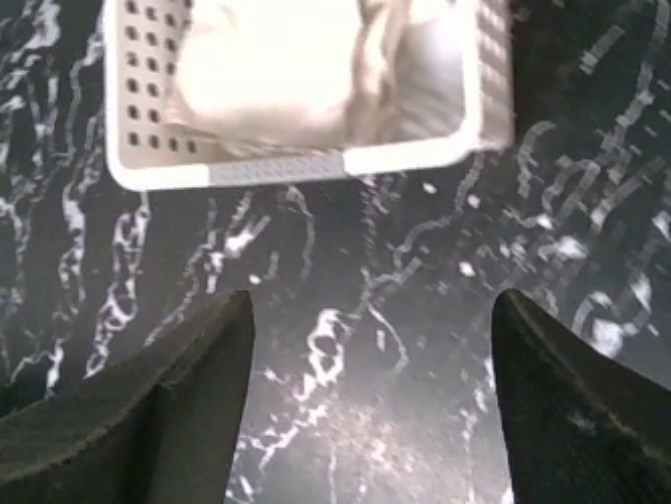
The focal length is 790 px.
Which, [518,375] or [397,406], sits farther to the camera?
[397,406]

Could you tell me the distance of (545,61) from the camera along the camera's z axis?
15.67 inches

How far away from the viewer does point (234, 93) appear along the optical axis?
446mm

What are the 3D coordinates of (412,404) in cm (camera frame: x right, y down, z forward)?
(4.3, 8.3, 43.8)

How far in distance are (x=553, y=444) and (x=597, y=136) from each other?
0.317m

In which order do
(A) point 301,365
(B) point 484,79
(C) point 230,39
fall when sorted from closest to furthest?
(B) point 484,79 < (C) point 230,39 < (A) point 301,365

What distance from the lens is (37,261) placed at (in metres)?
0.581

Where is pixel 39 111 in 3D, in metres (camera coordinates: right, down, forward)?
(-0.213, -0.102, 0.578)

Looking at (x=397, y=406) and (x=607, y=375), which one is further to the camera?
(x=397, y=406)

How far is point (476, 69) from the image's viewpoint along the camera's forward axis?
330 millimetres

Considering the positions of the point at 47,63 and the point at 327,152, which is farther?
the point at 47,63

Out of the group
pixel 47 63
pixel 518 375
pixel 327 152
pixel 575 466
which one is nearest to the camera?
pixel 575 466

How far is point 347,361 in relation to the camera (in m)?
0.458

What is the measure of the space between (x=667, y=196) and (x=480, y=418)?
0.150 meters

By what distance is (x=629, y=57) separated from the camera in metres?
0.377

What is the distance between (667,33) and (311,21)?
7.10 inches

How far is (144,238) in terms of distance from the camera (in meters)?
0.531

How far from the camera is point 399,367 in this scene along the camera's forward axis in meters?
0.442

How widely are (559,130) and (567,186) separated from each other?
0.029 meters

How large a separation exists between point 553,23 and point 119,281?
32.5 centimetres

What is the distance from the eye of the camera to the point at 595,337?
38.9 centimetres

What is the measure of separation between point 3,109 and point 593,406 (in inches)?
23.30

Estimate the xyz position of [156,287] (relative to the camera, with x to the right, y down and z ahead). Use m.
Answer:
(-0.116, 0.022, 0.526)
